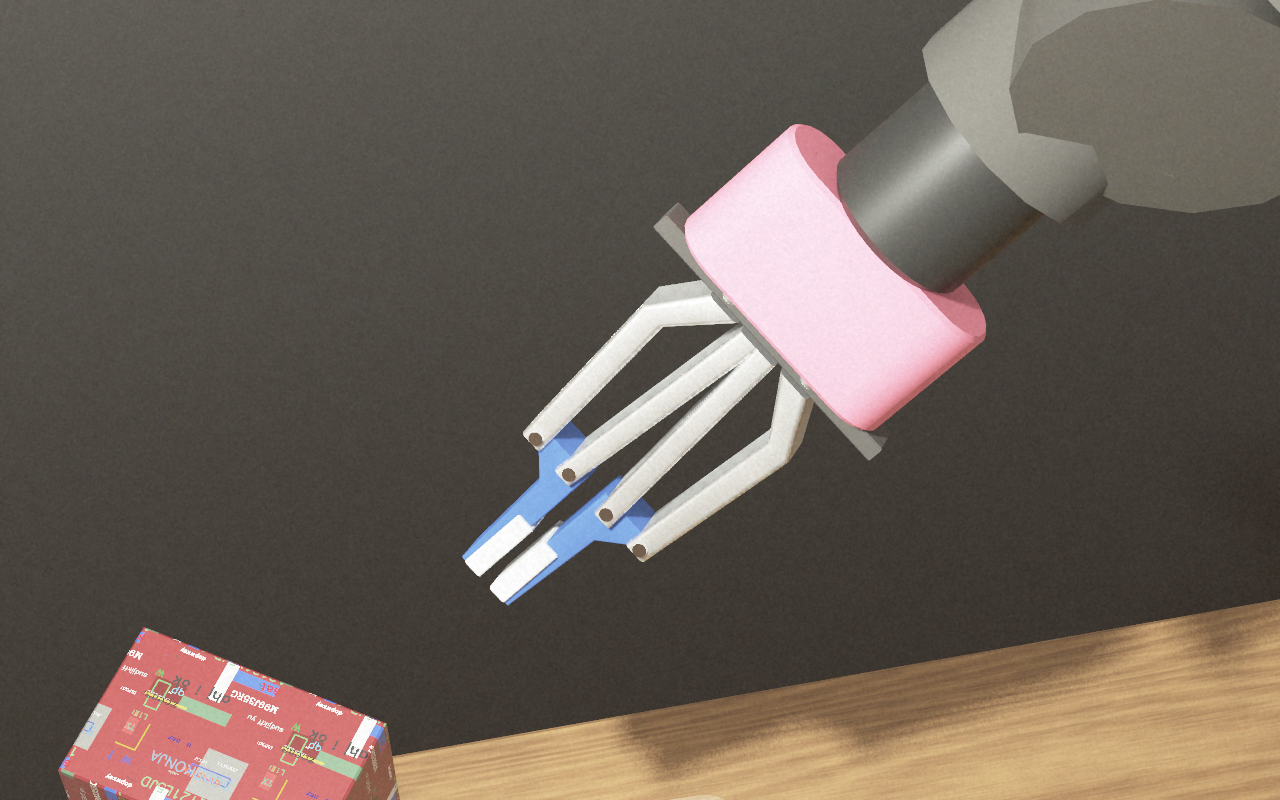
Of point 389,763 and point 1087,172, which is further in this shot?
point 389,763

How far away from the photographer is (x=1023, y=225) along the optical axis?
0.925 meters

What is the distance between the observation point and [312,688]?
1.785 metres

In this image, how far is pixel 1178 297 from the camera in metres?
1.620

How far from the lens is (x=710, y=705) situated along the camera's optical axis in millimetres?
1259

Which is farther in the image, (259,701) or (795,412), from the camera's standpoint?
(259,701)

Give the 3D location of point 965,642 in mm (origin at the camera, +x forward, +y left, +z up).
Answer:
(1887, -189, -141)

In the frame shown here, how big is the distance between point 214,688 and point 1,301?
407 millimetres

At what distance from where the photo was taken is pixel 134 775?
1.067 metres

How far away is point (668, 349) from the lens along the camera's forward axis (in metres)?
1.572

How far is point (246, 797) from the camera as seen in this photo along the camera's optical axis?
1.062m

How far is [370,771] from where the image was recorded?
3.538ft

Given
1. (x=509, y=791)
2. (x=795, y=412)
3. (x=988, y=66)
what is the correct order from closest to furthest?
(x=988, y=66) → (x=795, y=412) → (x=509, y=791)

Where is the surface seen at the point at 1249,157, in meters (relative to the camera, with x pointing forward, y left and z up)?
(0.883, -0.166, 0.066)

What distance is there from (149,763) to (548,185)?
17.69 inches

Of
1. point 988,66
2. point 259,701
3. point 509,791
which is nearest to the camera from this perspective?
point 988,66

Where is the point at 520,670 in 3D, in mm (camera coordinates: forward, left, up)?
(1813, 67, -151)

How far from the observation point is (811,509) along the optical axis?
67.95 inches

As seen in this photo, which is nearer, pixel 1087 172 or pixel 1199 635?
pixel 1087 172

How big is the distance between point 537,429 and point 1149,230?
0.642m

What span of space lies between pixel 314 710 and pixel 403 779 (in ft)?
0.560

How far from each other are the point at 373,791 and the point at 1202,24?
1.352 feet

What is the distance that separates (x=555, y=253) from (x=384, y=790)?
1.435 feet
